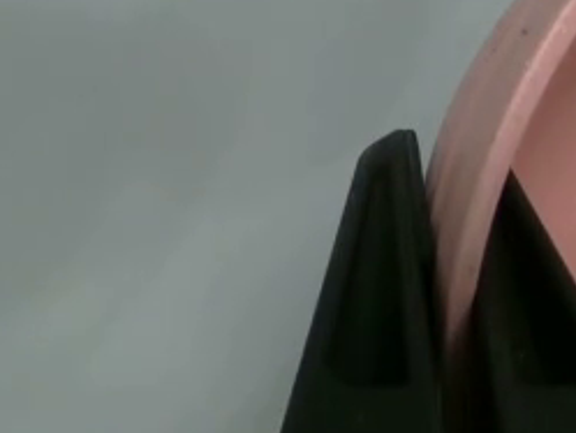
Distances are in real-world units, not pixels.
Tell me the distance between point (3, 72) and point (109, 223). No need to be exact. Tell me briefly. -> About 7 cm apart.
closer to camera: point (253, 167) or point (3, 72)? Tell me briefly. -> Point (3, 72) is nearer.
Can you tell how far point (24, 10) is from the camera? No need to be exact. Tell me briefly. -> I'd say 19 cm.
